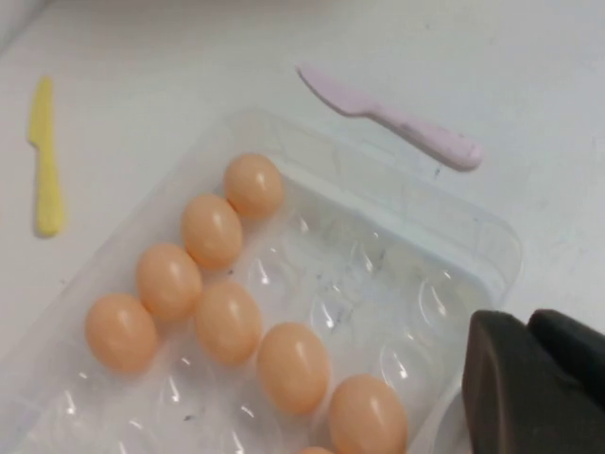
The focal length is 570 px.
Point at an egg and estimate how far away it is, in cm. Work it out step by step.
Location: (211, 230)
Opposite edges: (181, 232), (242, 232)
Apparent span = 242 - 181 = 61 px
True span ≈ 4.3 cm
Distance from the camera = focal length * true span / apparent span = 570 * 4.3 / 61 = 40.2 cm
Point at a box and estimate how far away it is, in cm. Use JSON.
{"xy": [491, 249], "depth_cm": 39.6}
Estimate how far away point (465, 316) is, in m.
0.381
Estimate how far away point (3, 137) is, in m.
0.560
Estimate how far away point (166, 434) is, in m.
0.372
